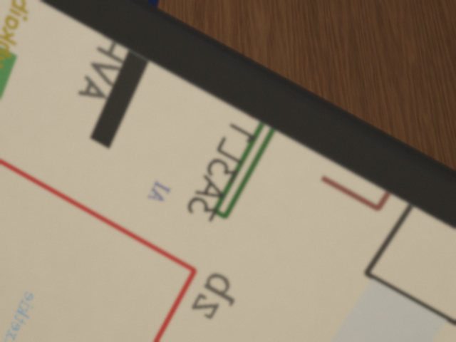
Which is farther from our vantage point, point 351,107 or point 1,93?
point 351,107

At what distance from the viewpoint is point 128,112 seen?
0.536 feet

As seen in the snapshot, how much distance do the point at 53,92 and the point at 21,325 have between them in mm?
60

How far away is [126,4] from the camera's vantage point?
157mm

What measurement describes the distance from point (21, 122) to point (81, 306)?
0.151 ft

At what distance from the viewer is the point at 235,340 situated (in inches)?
6.91

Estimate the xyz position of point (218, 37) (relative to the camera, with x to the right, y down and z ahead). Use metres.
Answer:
(-0.005, -0.073, 0.417)

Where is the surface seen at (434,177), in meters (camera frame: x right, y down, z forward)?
(0.042, 0.001, 0.154)

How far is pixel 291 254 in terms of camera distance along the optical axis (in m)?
0.17

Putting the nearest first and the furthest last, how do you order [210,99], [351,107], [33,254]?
[210,99], [33,254], [351,107]

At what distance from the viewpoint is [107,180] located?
17.0cm

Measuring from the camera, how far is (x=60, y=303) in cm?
18.3

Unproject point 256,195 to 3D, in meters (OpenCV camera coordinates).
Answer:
(0.006, 0.005, 0.163)

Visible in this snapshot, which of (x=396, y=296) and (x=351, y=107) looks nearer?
(x=396, y=296)

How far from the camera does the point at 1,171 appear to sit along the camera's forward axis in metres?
0.17

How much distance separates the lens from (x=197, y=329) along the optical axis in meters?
0.18

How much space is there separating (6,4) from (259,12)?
0.29 meters

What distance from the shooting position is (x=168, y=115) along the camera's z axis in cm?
16.2

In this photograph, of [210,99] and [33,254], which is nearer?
[210,99]

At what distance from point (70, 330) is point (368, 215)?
0.08 meters

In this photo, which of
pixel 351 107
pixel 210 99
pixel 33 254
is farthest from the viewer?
pixel 351 107
